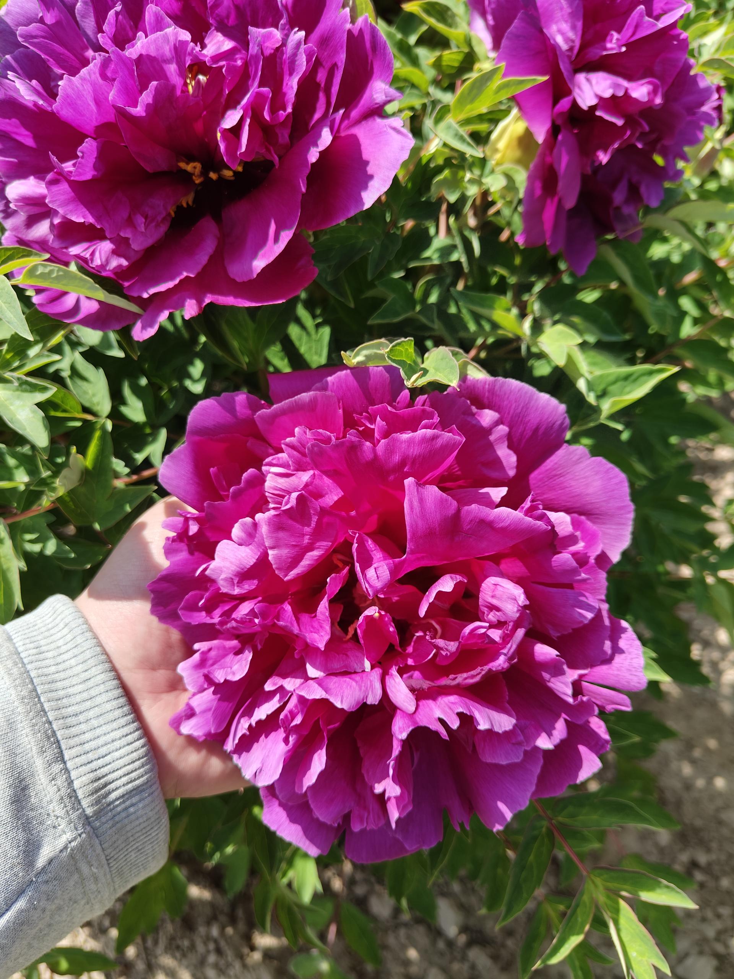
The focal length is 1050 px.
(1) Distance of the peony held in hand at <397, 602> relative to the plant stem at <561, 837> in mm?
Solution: 162mm
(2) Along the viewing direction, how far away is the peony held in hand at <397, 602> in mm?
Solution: 353mm
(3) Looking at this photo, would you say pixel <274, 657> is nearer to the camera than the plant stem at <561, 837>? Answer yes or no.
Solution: Yes
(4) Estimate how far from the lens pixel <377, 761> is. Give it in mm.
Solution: 350mm
